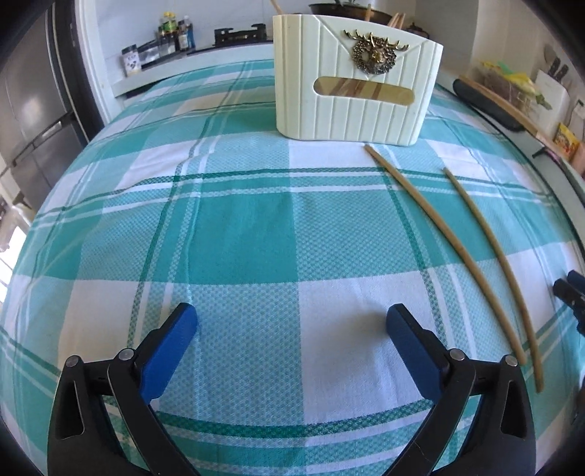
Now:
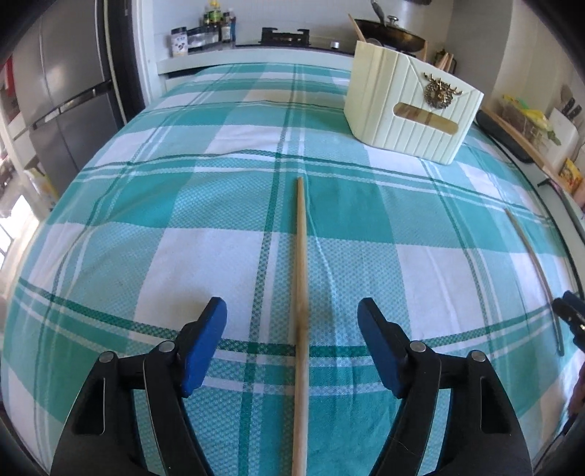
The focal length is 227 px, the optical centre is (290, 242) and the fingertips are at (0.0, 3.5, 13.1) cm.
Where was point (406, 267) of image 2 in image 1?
[310, 316]
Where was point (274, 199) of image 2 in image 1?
[156, 238]
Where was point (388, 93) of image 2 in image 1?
[301, 67]
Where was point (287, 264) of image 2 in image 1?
[153, 321]
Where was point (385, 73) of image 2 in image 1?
[291, 43]
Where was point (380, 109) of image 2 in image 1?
[296, 90]
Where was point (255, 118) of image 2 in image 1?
[172, 135]
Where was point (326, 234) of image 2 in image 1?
[200, 279]
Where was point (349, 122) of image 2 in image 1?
[276, 115]
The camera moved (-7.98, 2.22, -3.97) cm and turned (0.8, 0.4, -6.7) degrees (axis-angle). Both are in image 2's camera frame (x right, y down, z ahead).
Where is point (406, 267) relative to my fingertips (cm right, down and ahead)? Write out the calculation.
Match in image 1: (310, 316)
Lens distortion: too large to triangulate
Depth by eye ≈ 14.8 cm
Right of the camera ≈ 8.4 cm
Down from the camera ≈ 1.8 cm
Offset = (right, down, depth) − fingertips = (8.4, 1.8, 14.8) − (0.0, 3.5, 13.1) = (8.4, -1.7, 1.7) cm
Between the fingers? no
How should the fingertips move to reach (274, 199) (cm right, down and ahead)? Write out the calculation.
Match in image 1: (156, 238)
Lens distortion: too large to triangulate
Depth by eye ≈ 17.7 cm
Right of the camera = (x − centre x) × depth / focal length = (274 − 290) × 17.7 / 227 = -1.2 cm
Down from the camera = (y − centre y) × depth / focal length = (199 − 242) × 17.7 / 227 = -3.4 cm
Offset = (right, down, depth) − fingertips = (-1.2, -3.4, 17.7) − (0.0, 3.5, 13.1) = (-1.2, -6.9, 4.6) cm
Between the fingers? no
